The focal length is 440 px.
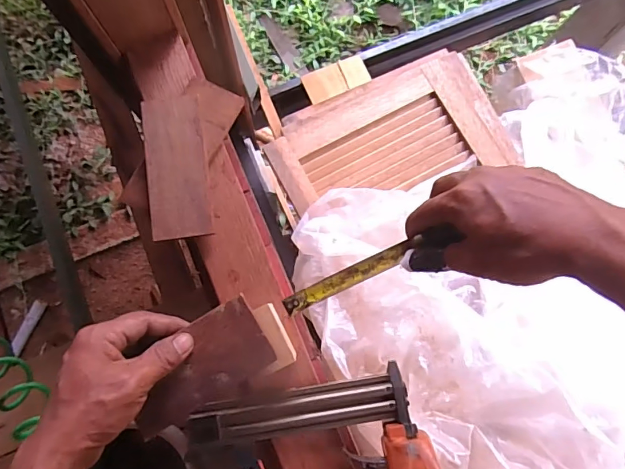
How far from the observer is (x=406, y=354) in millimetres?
745

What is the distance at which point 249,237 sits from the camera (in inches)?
18.86

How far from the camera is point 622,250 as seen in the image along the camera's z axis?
0.266 m

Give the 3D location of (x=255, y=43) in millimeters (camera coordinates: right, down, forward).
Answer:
(-281, -938, 2159)

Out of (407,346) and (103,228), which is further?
(103,228)

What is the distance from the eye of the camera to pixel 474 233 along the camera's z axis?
32.2cm

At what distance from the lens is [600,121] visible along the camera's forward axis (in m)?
1.340

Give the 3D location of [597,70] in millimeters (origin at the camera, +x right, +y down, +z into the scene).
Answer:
(797, -462, 1316)

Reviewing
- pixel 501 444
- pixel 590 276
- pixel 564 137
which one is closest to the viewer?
pixel 590 276

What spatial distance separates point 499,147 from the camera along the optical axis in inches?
43.63

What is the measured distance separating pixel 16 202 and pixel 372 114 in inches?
75.79

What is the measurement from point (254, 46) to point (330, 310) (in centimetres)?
171.6

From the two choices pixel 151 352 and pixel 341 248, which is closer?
pixel 151 352

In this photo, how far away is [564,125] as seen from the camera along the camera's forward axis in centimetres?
126.3

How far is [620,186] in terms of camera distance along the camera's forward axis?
131.3cm

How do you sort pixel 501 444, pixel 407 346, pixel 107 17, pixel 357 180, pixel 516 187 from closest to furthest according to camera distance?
pixel 516 187, pixel 107 17, pixel 407 346, pixel 501 444, pixel 357 180

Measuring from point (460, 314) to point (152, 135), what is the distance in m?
0.587

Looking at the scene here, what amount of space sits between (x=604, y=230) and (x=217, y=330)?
289 mm

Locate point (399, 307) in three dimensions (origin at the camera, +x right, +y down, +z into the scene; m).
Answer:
(0.141, 0.119, 0.735)

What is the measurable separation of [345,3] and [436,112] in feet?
4.587

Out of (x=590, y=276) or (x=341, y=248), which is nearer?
(x=590, y=276)

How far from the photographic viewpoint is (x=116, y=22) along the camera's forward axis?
458mm

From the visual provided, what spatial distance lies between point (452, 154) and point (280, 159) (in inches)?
16.31
